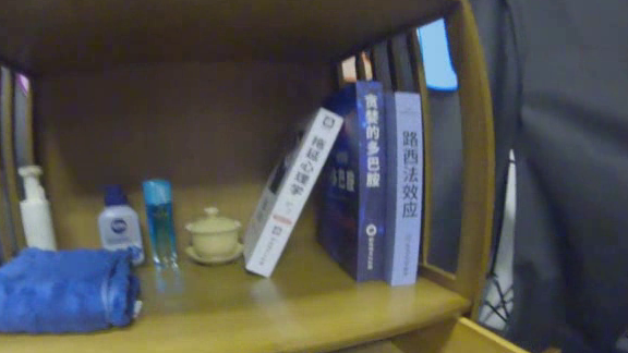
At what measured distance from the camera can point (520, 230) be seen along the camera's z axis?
3.416ft

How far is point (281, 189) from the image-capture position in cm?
44.4

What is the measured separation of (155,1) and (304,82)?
1.153 feet

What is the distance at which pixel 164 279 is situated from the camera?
42.1 centimetres

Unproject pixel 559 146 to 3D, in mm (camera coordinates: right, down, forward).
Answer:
(749, -135, 894)

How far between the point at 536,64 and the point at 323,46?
2.829 ft

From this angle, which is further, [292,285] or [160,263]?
[160,263]

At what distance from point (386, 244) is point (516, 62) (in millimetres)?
1023

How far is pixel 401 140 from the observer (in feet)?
1.281

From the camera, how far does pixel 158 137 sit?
0.541 metres

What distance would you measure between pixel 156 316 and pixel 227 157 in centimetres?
34.3

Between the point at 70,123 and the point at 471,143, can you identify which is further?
the point at 70,123

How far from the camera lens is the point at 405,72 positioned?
0.452 m

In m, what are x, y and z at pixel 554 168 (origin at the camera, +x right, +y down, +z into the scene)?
(0.740, -0.060, 0.916)

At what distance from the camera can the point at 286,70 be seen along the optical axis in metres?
0.618

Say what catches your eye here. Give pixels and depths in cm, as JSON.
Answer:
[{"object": "countertop", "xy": [209, 326], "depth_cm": 29.6}]

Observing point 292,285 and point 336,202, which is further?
point 336,202

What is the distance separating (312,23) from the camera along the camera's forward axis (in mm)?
431
